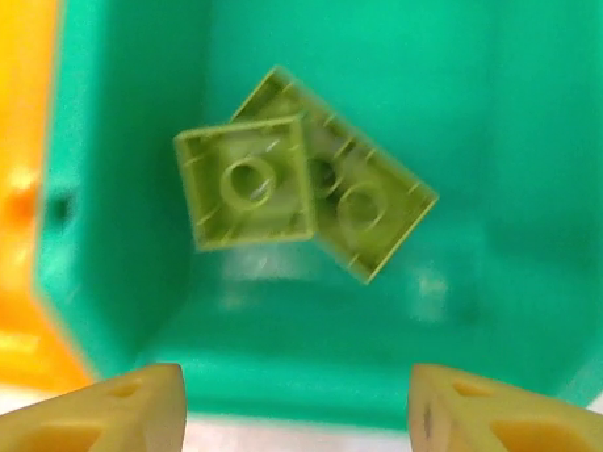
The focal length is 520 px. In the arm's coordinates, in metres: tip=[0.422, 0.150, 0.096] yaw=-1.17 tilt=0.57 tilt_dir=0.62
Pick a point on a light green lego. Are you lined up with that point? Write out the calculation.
Light green lego: pixel (245, 170)
Where the gripper would land: (319, 343)
Offset right in the image ≈ -0.021 m
Offset up in the image ≈ 0.048 m
Image right, in the arm's axes = (cos(yaw), sin(yaw)) = (cos(-1.17), sin(-1.17)) = (0.390, -0.921)
Image up, in the arm's axes = (-sin(yaw), cos(yaw)) = (0.921, 0.390)
Move = offset right * image right + offset up * image up = -0.021 * (0.390, -0.921) + 0.048 * (0.921, 0.390) = (0.036, 0.038) m
New position = tip + move = (0.422, 0.150) + (0.036, 0.038) = (0.458, 0.188) m
Length of the move = sqrt(0.036^2 + 0.038^2) = 0.052 m
Lined up (within 0.02 m)? 0.052 >= 0.02, so no
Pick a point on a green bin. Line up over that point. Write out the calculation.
Green bin: pixel (464, 12)
Where the gripper would land: (319, 343)
Offset right in the image ≈ 0.048 m
Offset up in the image ≈ 0.106 m
Image right, in the arm's axes = (cos(yaw), sin(yaw)) = (cos(-1.17), sin(-1.17)) = (0.390, -0.921)
Image up, in the arm's axes = (-sin(yaw), cos(yaw)) = (0.921, 0.390)
Move = offset right * image right + offset up * image up = 0.048 * (0.390, -0.921) + 0.106 * (0.921, 0.390) = (0.116, -0.003) m
New position = tip + move = (0.422, 0.150) + (0.116, -0.003) = (0.538, 0.147) m
Length of the move = sqrt(0.116^2 + (-0.003)^2) = 0.116 m
Lined up before the move (within 0.02 m)? 0.116 >= 0.02, so no
